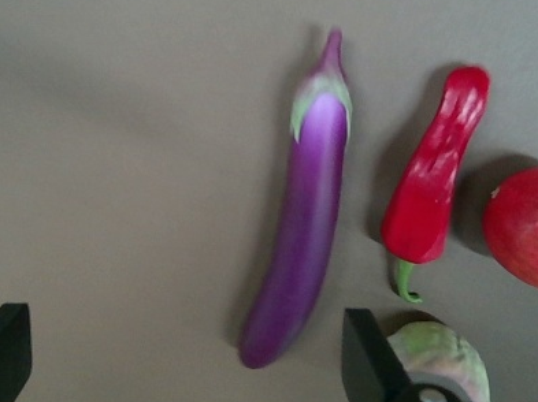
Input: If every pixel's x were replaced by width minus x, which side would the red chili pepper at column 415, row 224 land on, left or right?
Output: left
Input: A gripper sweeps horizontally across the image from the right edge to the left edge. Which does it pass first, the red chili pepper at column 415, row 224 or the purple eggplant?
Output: the red chili pepper
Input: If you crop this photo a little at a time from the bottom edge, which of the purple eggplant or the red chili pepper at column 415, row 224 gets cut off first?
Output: the purple eggplant
